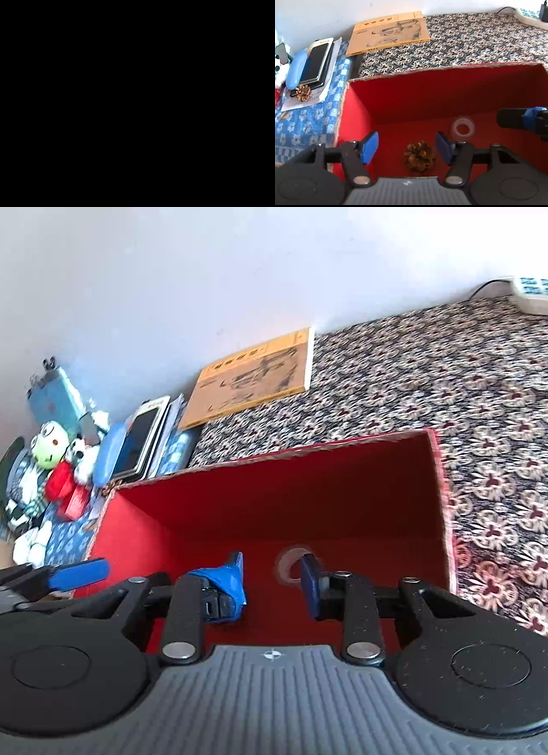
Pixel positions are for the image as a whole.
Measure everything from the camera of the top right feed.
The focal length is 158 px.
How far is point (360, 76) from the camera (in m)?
0.377
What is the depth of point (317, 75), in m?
0.392
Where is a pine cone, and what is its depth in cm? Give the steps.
Position in the image: (420, 155)
Edge pixels: (405, 161), (434, 152)
Apparent span = √((434 − 405)² + (161 − 152)²) = 30 px
Actual span ≈ 4.2 cm
Distance = focal length × actual span ÷ apparent span = 158 × 4.2 ÷ 30 = 22.1 cm
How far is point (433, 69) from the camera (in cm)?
18.1
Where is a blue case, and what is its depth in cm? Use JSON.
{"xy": [296, 69], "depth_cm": 38.9}
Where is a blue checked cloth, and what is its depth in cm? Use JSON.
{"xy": [298, 127], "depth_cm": 33.2}
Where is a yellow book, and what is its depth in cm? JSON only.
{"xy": [389, 33], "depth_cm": 44.4}
